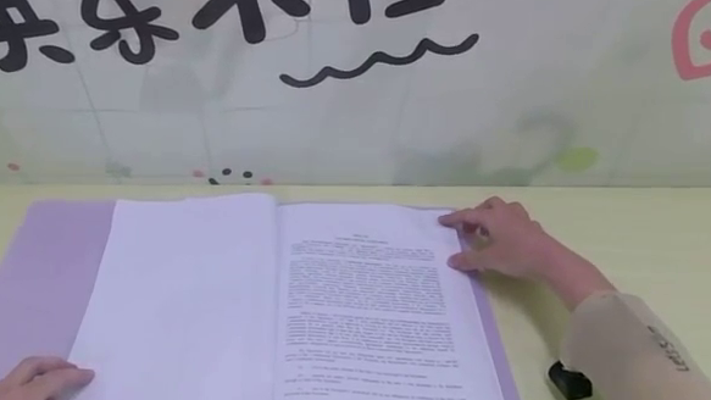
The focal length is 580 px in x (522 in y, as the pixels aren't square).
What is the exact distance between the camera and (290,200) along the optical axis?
681mm

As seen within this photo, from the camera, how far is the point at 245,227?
650 mm

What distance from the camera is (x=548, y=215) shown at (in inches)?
39.67

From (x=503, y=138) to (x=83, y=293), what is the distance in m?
0.491

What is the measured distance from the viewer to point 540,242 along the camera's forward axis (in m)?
0.559

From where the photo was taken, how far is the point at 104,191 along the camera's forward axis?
683mm

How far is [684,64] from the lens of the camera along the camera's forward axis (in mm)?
616

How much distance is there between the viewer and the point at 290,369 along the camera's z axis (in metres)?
0.541

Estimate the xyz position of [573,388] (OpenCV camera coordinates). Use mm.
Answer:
(173, 164, 532)

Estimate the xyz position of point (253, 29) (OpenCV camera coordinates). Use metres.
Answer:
(-0.098, -0.181, 0.539)

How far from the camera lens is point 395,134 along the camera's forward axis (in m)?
0.674

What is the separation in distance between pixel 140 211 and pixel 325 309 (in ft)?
0.800

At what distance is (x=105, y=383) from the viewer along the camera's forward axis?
0.529 m

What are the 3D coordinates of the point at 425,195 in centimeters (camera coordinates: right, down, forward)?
(8.3, -0.7, 72.4)
